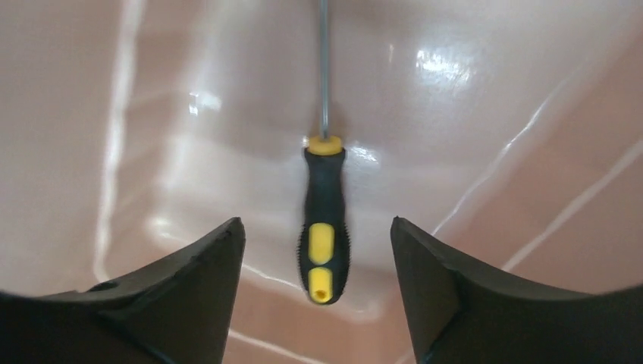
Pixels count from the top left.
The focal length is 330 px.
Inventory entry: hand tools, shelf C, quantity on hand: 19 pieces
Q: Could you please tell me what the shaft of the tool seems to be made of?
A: The shaft seems to be made of metal.
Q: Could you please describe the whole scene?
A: A screwdriver with a black and yellow handle lies in what looks like a glossy, pale pinkish container. Two dark gripper fingers reach in from the lower left and lower right, on either side of the handle. The surface shows bright reflections, and the picture is somewhat blurry.
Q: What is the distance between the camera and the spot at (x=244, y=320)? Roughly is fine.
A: 193 millimetres
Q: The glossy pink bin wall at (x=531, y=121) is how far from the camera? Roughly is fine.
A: 148 millimetres
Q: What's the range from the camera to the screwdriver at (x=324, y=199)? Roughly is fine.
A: 163 millimetres
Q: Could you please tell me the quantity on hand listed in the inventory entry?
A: The quantity on hand is listed as 19 pieces.
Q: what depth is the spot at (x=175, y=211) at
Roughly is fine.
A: 189 millimetres
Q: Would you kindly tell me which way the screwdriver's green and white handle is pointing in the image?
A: The handle is actually black and yellow, and its end points toward the bottom of the image.
